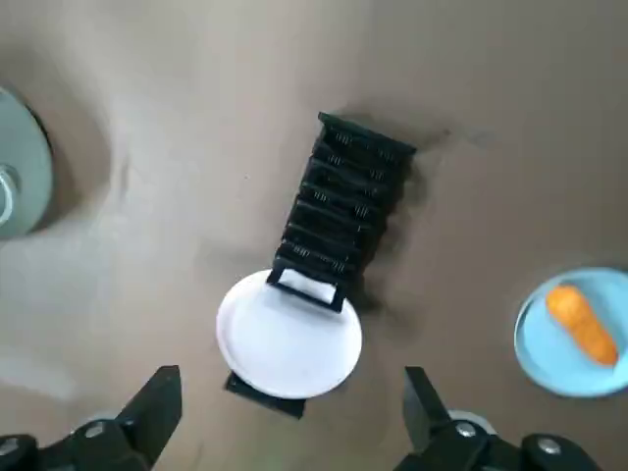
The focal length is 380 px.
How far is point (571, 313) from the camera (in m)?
0.50
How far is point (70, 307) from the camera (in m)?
0.63
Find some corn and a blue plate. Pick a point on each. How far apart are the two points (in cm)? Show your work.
Corn: at (580, 324), depth ≈ 50.1 cm
Blue plate: at (545, 349), depth ≈ 53.6 cm
Gap across the image ≈ 5.1 cm
Depth gap = 53.6 − 50.1 = 3.5 cm
Total distance = √(gap across the image² + depth gap²) = √(5.1² + 3.5²) = 6.2 cm
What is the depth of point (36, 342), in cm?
65.5
